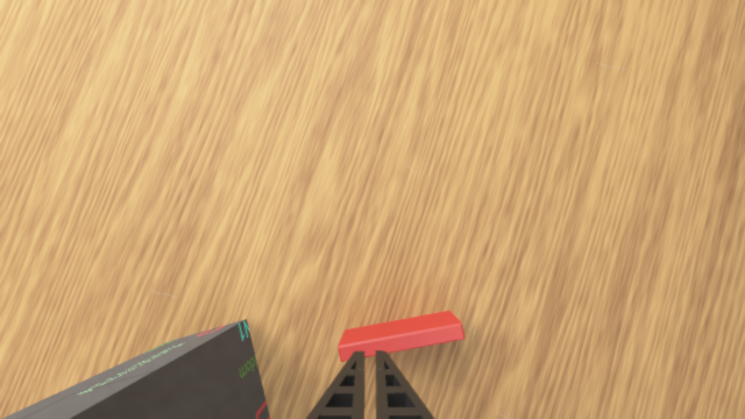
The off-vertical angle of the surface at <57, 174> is 90°.
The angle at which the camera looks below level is 84°.
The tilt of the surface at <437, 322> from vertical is 1°.
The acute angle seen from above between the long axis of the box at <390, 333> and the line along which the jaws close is 11°.
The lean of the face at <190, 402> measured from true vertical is 0°.
